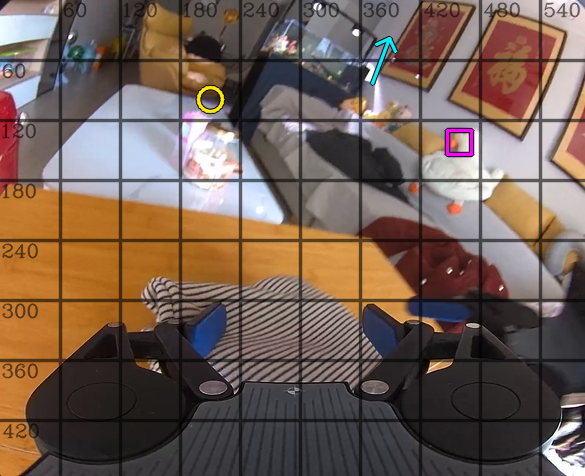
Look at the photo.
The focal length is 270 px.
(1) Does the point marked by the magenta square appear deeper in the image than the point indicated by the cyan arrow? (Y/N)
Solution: N
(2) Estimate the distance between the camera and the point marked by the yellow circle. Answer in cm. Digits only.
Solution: 202
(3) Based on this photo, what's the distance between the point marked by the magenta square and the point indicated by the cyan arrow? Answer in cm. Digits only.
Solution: 159
